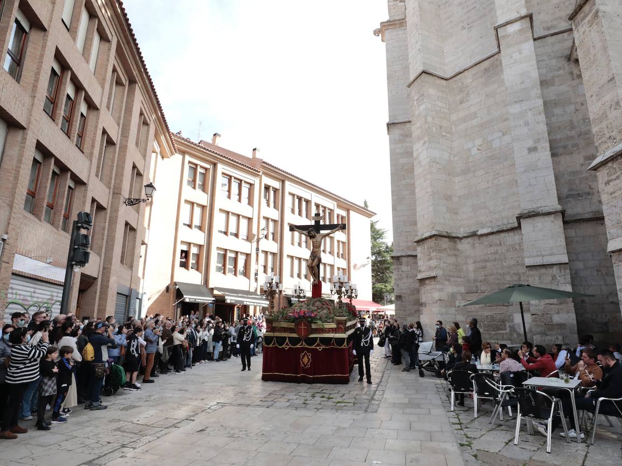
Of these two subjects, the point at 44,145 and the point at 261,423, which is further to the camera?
the point at 44,145

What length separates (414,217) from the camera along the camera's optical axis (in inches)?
765

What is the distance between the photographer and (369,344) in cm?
1090

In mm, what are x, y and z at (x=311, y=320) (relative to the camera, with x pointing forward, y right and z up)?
(10265, -5, -2336)

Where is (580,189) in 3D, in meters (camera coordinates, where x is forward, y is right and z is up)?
(13.00, 9.07, 1.46)

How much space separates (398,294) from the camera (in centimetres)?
1867

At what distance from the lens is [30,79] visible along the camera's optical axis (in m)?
10.5

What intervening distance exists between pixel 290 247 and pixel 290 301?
481cm

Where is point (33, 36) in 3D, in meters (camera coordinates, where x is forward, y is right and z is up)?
(10.77, -7.79, 5.51)

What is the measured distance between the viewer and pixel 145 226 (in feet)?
75.5

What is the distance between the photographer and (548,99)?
13.9 metres

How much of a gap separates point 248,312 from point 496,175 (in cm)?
2087

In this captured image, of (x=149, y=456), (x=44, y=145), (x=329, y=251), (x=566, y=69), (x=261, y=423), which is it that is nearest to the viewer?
(x=149, y=456)

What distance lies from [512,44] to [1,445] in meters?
17.3

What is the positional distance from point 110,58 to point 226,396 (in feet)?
47.4

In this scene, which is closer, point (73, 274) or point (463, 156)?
point (73, 274)

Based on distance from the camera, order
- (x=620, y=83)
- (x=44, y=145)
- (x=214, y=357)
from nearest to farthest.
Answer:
(x=620, y=83) < (x=44, y=145) < (x=214, y=357)

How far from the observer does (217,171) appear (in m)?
28.9

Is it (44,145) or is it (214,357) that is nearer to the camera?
(44,145)

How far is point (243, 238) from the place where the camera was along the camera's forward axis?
30.5 meters

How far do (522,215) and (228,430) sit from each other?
10973 mm

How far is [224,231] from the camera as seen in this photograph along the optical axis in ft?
95.3

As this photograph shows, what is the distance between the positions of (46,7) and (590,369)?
1560 cm
